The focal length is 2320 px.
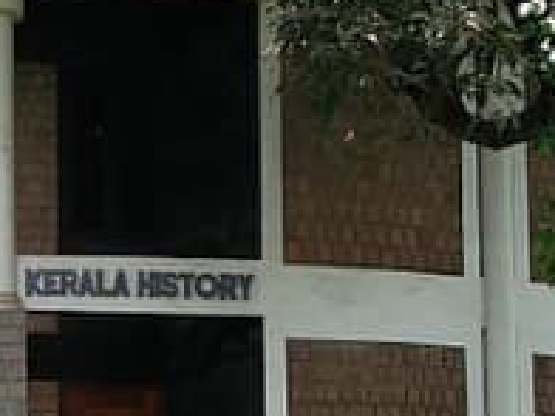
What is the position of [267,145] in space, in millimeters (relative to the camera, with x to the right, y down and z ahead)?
(-83, -502, 18814)

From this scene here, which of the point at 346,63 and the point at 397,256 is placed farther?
the point at 397,256

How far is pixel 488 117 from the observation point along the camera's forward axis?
1478 cm

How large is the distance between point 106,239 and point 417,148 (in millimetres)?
2767

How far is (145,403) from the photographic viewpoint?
20.4 meters

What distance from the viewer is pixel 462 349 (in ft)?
64.0

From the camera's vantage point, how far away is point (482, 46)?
13952mm

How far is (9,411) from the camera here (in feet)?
56.0

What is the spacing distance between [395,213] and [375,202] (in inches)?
8.7

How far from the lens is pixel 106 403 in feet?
66.5

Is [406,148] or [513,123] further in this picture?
[406,148]

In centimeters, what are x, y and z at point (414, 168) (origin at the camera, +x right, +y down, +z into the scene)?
(114, -33, 1965)

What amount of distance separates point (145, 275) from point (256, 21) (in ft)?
7.78

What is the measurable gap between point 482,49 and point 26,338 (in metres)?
5.68

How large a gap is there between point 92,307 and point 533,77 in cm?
518

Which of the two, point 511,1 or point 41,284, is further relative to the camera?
point 41,284

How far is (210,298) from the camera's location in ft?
60.4

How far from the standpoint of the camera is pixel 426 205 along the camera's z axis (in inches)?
775

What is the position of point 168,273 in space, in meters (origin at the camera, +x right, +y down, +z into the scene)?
(-0.86, 0.51, 18.27)

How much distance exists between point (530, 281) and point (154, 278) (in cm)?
368

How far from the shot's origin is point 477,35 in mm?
13855
